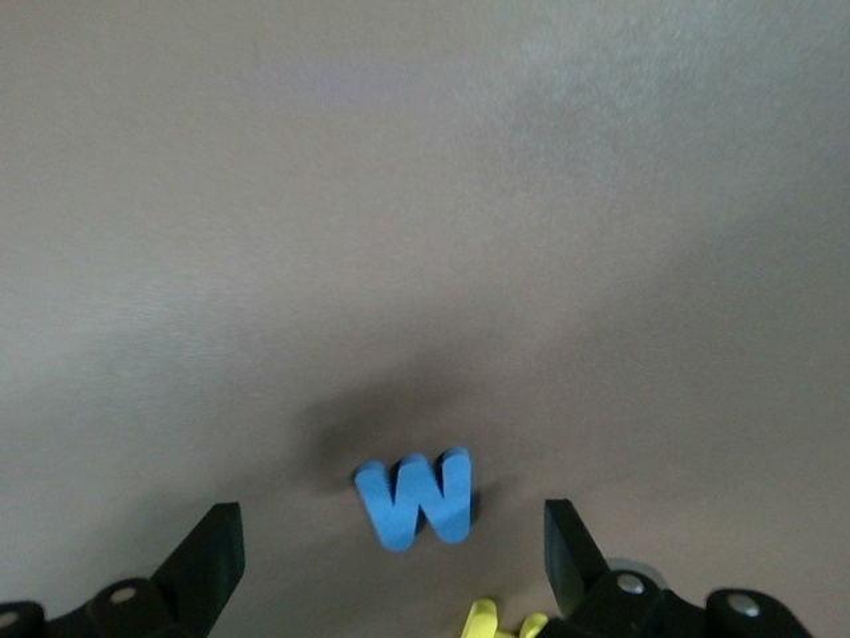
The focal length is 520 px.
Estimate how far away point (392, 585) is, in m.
0.189
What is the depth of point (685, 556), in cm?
18.4
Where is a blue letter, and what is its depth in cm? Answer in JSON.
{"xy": [446, 508], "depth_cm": 17.7}
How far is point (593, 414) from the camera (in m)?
0.176
